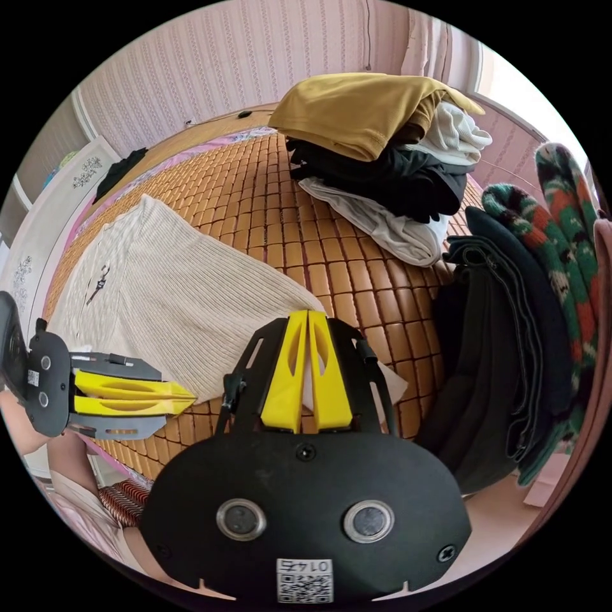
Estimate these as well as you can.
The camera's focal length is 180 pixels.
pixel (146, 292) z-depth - 24.8 cm
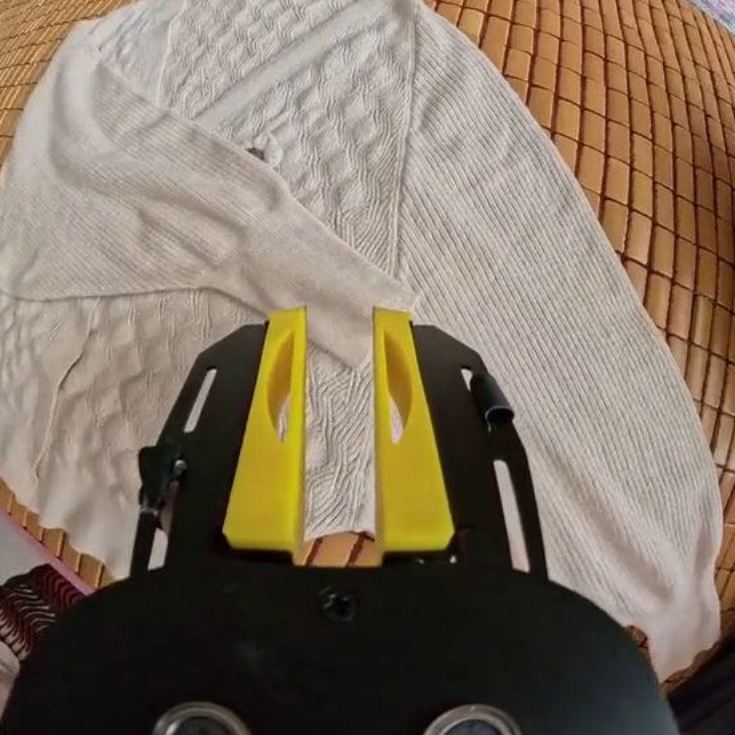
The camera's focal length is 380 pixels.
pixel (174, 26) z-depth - 28.7 cm
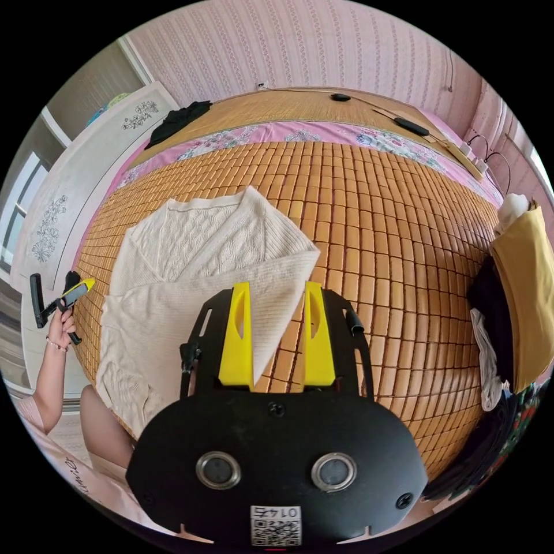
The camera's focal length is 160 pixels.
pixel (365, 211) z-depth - 26.5 cm
